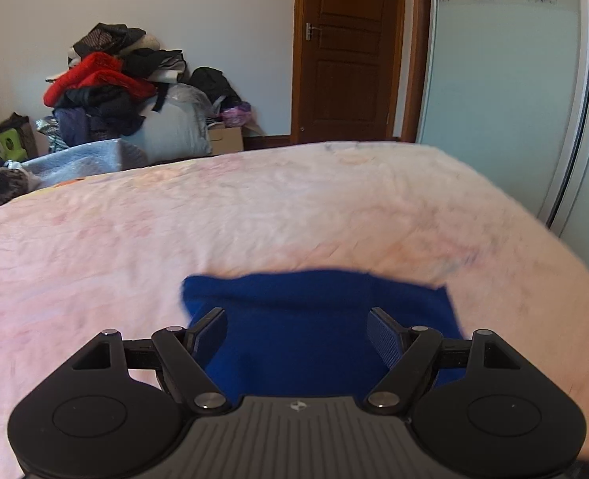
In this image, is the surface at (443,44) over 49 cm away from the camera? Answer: Yep
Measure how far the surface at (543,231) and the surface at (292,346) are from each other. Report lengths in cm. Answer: About 46.3 cm
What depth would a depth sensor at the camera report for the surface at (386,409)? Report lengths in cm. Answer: About 5.6 cm
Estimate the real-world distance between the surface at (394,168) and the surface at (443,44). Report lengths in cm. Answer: About 88.0 cm
